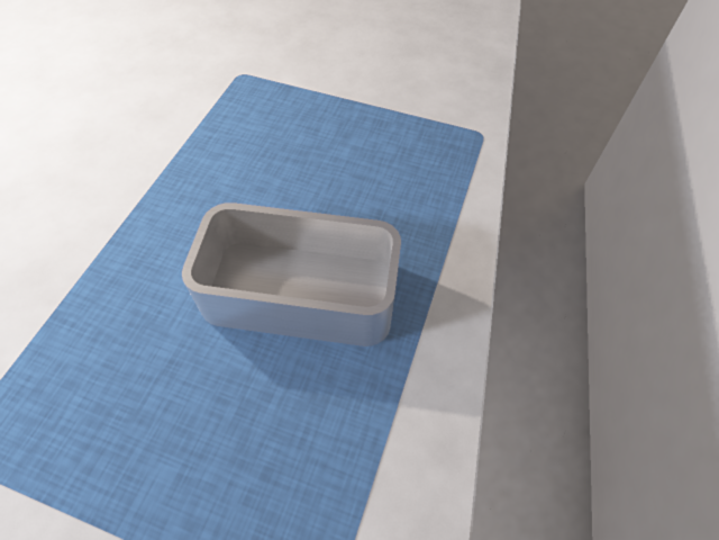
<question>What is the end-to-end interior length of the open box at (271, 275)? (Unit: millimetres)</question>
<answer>161</answer>
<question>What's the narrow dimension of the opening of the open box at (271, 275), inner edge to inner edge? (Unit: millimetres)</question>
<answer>80</answer>
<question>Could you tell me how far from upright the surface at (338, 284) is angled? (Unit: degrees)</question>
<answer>90</answer>
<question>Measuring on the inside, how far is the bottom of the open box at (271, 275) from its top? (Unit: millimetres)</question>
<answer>52</answer>
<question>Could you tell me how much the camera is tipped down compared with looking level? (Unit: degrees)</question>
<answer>57</answer>
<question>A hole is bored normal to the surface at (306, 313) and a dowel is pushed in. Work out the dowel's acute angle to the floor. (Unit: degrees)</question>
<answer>0</answer>
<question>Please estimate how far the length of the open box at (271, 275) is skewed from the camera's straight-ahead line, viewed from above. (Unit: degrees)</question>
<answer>82</answer>
